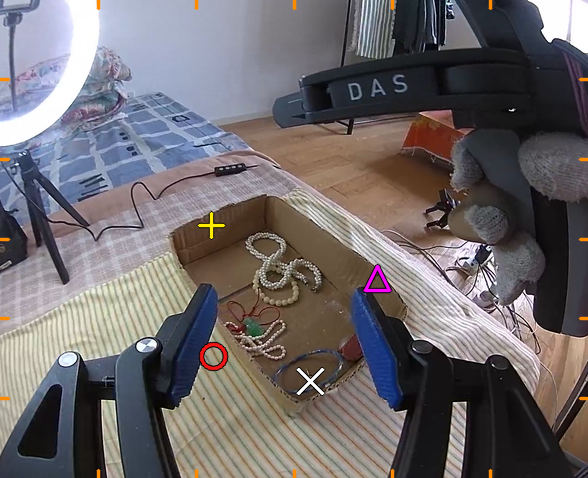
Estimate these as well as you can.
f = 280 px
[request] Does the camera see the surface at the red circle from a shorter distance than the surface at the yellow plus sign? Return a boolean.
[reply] True
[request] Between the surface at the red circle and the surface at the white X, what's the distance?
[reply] My estimate is 10.7 centimeters.
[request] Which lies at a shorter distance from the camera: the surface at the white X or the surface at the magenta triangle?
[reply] The nearer one is the surface at the white X.
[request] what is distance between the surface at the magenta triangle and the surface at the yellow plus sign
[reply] Straight line: 22.6 centimeters.
